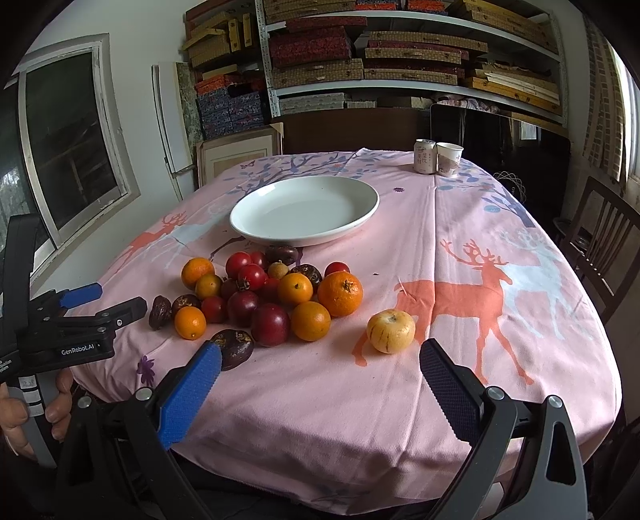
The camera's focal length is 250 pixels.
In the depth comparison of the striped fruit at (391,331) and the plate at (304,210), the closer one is the striped fruit.
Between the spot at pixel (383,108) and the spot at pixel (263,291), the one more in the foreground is the spot at pixel (263,291).
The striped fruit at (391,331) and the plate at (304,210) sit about 12.5 inches from each other.
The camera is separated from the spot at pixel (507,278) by 10.1 inches.
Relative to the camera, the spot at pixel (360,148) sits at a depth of 50.8 inches.
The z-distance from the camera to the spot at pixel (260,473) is 5.8 inches.
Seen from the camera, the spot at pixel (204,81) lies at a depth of 48.3 inches.
